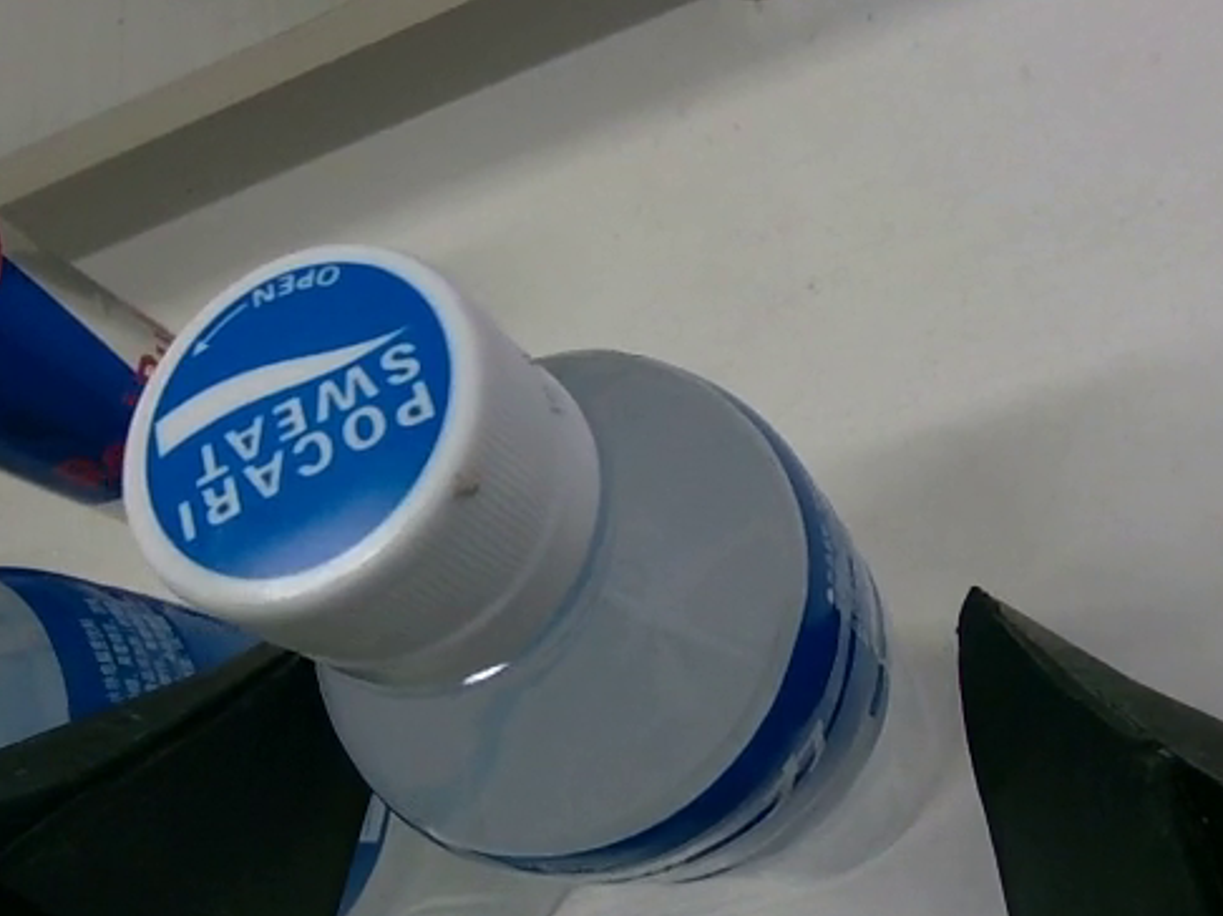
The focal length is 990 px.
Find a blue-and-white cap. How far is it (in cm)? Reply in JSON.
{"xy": [366, 479], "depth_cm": 6.4}
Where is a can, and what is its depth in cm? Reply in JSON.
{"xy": [18, 366], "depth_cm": 21.7}
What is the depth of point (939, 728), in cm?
24.7
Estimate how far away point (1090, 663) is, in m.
0.114
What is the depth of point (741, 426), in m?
0.106
